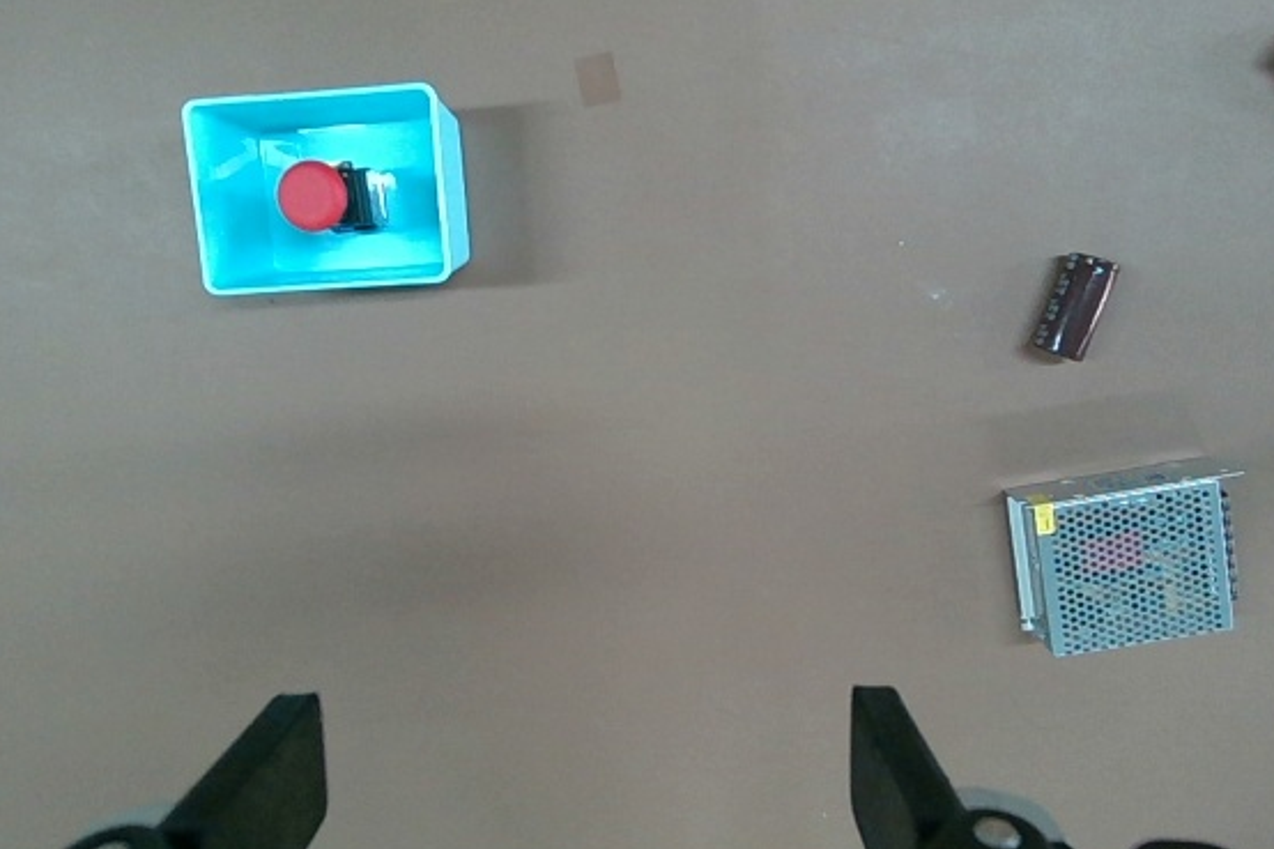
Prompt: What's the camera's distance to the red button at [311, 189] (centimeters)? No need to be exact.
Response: ~49 cm

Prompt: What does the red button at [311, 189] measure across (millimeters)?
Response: ~38 mm

